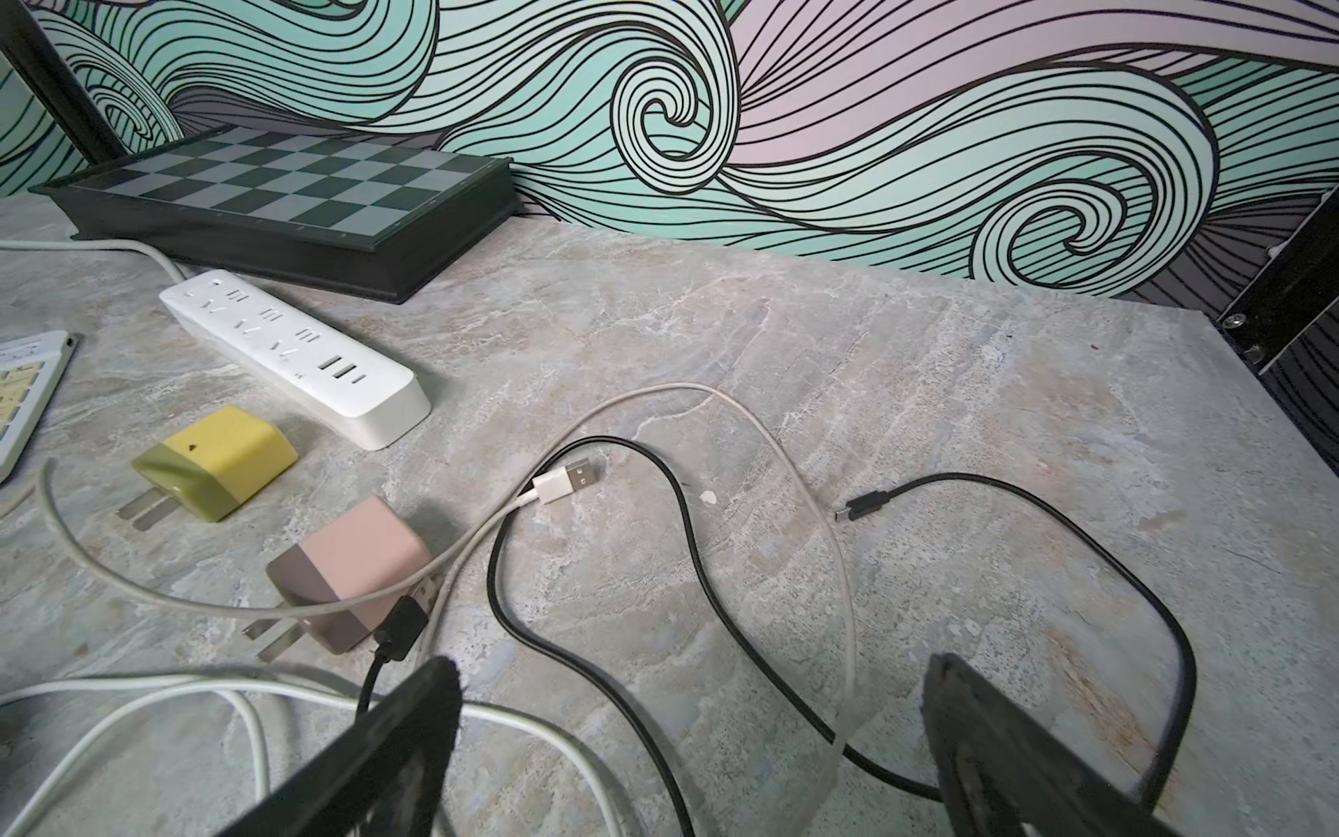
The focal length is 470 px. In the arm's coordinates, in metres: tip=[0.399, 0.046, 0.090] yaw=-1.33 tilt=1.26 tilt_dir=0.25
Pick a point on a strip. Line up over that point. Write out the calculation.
Strip: at (289, 354)
Going straight down, the gripper lands at: (685, 781)
Gap right in the picture ≈ -0.232 m
Gap up in the picture ≈ 0.182 m
Picture right, in the arm's axes = (cos(yaw), sin(yaw)) = (cos(-1.33), sin(-1.33)) = (0.238, -0.971)
Picture up, in the arm's axes = (-sin(yaw), cos(yaw)) = (0.971, 0.238)
Move = gap right × picture right + gap up × picture up = -0.232 × (0.238, -0.971) + 0.182 × (0.971, 0.238) = (0.122, 0.269) m
Goal = tip + move = (0.399, 0.046) + (0.122, 0.269) = (0.521, 0.315) m
Distance to move = √(0.122² + 0.269²) = 0.295 m
Already lined up (within 0.02 m)? 0.295 ≥ 0.02, so no
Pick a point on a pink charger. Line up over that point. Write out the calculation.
Pink charger: at (356, 572)
Going straight down, the gripper lands at: (685, 781)
Gap right in the picture ≈ -0.130 m
Gap up in the picture ≈ 0.057 m
Picture right, in the arm's axes = (cos(yaw), sin(yaw)) = (cos(-1.33), sin(-1.33)) = (0.238, -0.971)
Picture up, in the arm's axes = (-sin(yaw), cos(yaw)) = (0.971, 0.238)
Move = gap right × picture right + gap up × picture up = -0.130 × (0.238, -0.971) + 0.057 × (0.971, 0.238) = (0.024, 0.140) m
Goal = tip + move = (0.399, 0.046) + (0.024, 0.140) = (0.423, 0.186) m
Distance to move = √(0.024² + 0.140²) = 0.142 m
Already lined up (within 0.02 m)? 0.142 ≥ 0.02, so no
